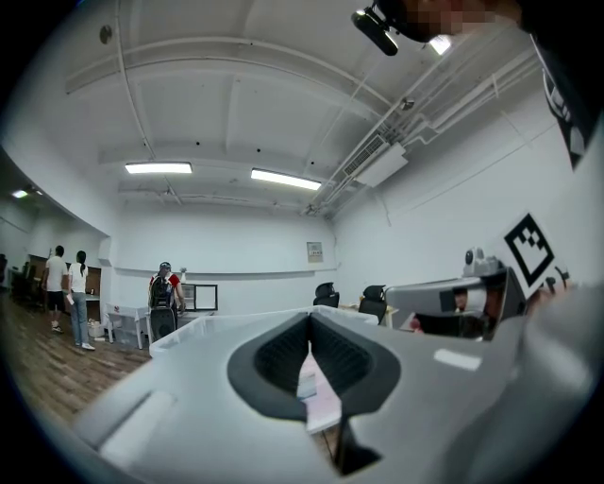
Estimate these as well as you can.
How far apart, point to point, are the spot at pixel column 377, row 277 and the spot at pixel column 295, row 164, in meters?
2.8
Looking at this photo, what's the depth of the spot at pixel column 295, row 164, in meters?
2.6
Determine whether the spot at pixel column 345, row 189 is positioned farther from the camera than the spot at pixel column 400, row 181. Yes or no?
Yes.
